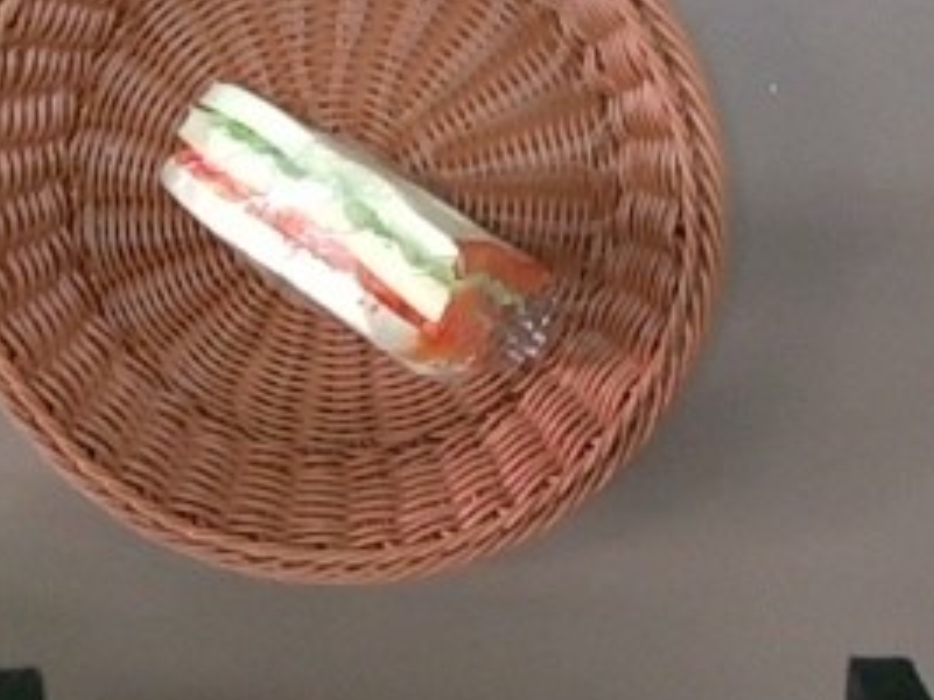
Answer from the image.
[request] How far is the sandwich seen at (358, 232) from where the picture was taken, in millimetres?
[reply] 467 millimetres
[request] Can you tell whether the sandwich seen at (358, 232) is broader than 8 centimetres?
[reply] No
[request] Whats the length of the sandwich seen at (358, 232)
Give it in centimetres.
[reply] 16.8 centimetres
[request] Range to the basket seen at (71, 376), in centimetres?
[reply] 53.5 centimetres
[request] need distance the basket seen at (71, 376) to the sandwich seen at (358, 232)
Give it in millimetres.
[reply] 152 millimetres
